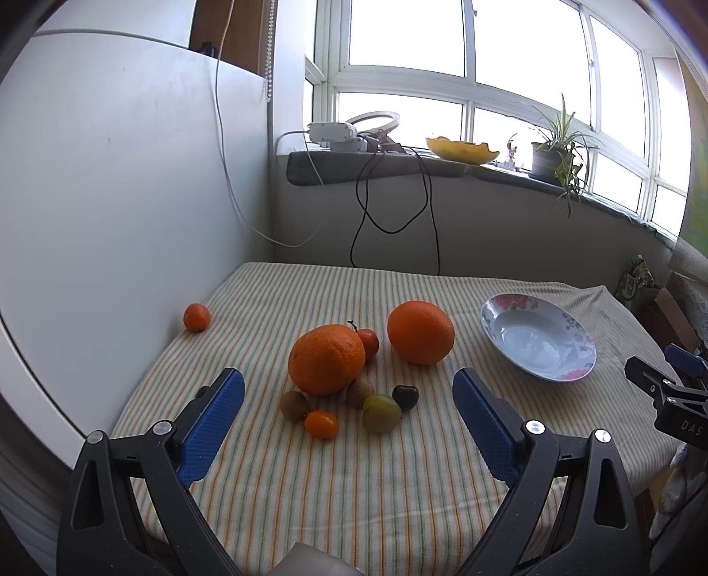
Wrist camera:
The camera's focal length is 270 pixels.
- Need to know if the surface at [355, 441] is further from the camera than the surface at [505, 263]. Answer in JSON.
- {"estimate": false}
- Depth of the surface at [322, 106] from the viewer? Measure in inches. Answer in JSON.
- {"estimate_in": 42.2}
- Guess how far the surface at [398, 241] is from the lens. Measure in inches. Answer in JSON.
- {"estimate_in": 25.2}
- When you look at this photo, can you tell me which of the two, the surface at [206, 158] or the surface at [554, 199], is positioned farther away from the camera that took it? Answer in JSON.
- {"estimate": "surface at [554, 199]"}
